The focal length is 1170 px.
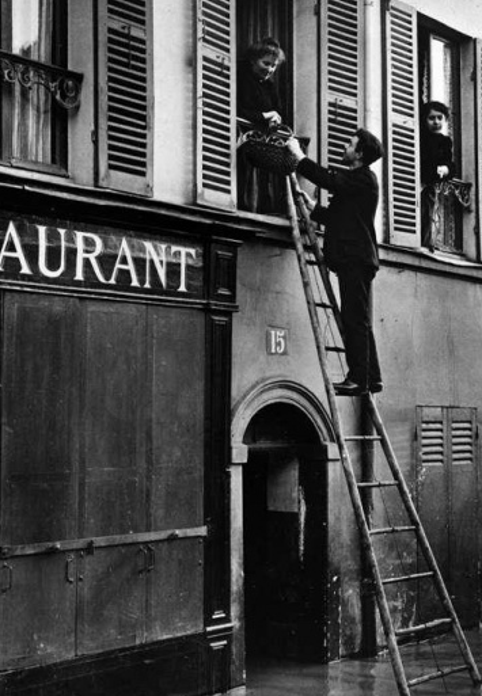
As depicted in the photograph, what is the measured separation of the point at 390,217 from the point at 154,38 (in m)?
3.15

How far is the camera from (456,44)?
1196 cm

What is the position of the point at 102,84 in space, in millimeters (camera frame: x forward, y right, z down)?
(8056, -955, -1816)

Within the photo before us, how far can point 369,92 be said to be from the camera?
10502 mm

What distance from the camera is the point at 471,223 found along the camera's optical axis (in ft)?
39.1

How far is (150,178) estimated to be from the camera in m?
8.37

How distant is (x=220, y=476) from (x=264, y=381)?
91cm

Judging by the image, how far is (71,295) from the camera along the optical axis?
25.3 ft

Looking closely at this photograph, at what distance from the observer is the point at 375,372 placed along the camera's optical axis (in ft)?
31.1

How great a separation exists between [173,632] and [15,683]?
4.66 ft

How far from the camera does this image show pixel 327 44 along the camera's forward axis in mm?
10059

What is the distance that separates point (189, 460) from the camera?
28.0 ft

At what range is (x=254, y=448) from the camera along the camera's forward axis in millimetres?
9564

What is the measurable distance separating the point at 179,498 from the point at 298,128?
3445 millimetres

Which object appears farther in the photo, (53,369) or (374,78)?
(374,78)

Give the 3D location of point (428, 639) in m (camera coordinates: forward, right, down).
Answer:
(10.73, 1.70, 2.65)

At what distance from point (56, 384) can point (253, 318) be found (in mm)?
2107

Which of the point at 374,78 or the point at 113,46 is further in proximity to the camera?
the point at 374,78

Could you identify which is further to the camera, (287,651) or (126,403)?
(287,651)

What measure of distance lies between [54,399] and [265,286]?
2.38 metres

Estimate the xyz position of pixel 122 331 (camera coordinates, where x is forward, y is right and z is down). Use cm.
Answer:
(808, -81, -11)
